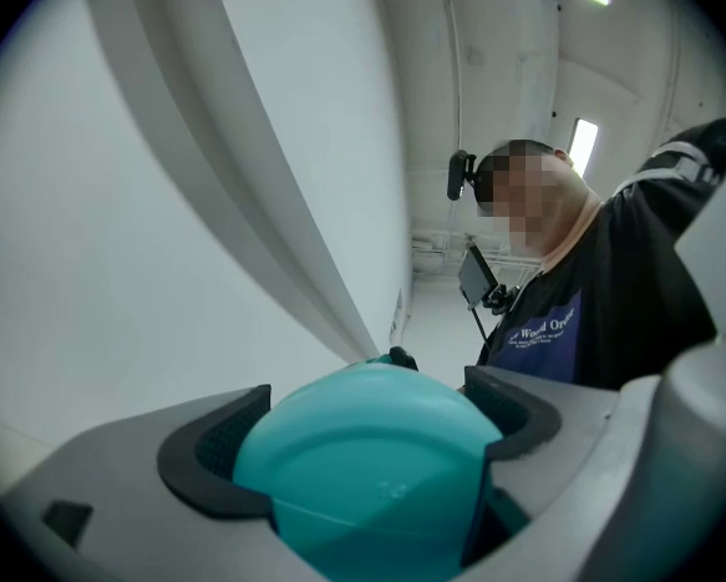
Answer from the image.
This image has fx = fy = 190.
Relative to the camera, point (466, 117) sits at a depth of 1.22 m.
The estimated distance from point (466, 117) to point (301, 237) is 1.99 m.
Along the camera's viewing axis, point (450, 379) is 2.13 m out.
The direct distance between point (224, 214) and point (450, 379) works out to 2.62 m.
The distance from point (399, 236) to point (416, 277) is 1.62 m.
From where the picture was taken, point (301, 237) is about 0.52 m away.
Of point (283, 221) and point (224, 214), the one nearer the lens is point (224, 214).
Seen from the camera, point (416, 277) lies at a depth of 3.04 m.
